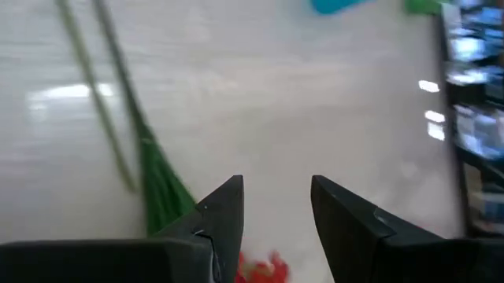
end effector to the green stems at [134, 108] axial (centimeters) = 9.6
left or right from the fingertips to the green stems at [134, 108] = left
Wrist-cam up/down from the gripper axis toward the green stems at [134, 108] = up
